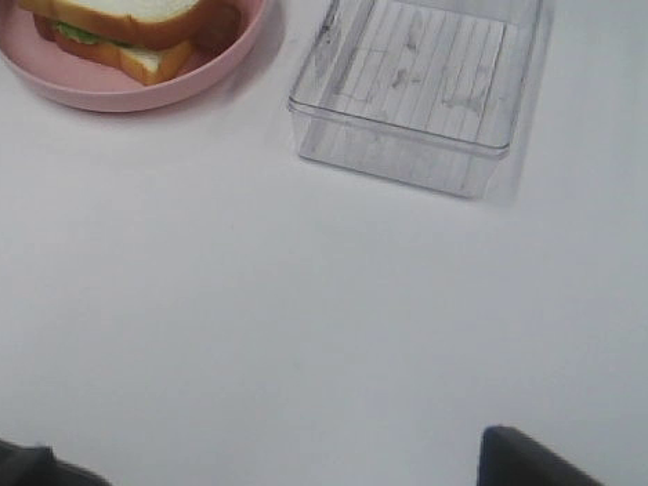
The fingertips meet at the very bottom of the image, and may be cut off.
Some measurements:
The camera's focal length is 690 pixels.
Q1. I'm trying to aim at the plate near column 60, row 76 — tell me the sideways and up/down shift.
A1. 129mm left, 48mm up

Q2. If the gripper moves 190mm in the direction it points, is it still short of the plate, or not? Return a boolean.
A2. true

